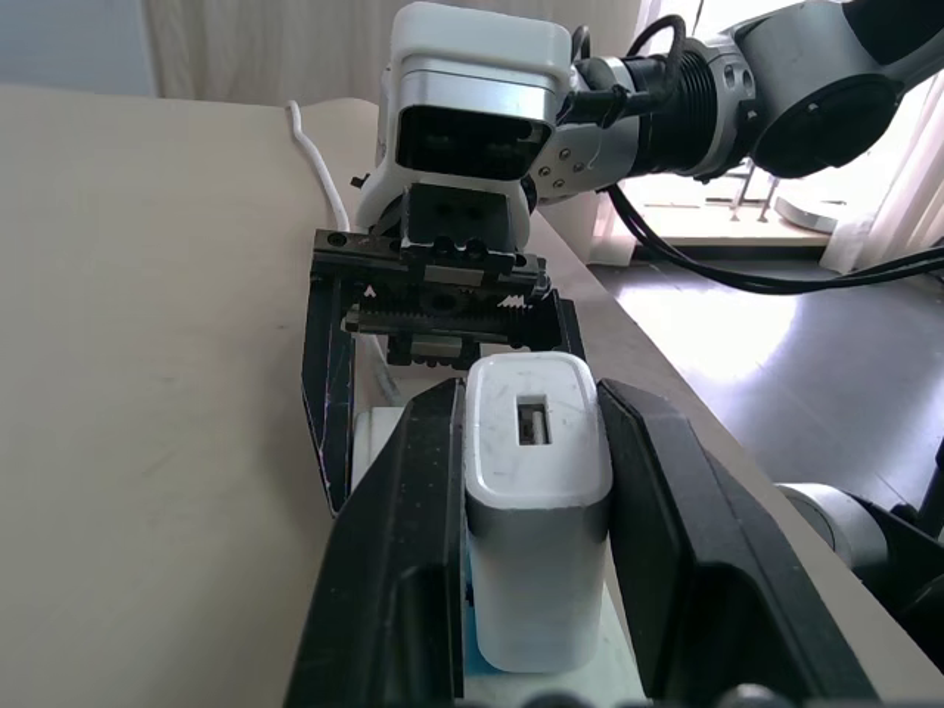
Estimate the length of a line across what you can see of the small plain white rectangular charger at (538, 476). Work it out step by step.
Actual size ≈ 5.8 cm
Endpoints: (534, 353), (545, 673)
Size in pixels = √((545 − 534)² + (673 − 353)²) = 320 px
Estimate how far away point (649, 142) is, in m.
0.274
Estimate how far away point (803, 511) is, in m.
0.352
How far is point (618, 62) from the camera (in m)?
0.264
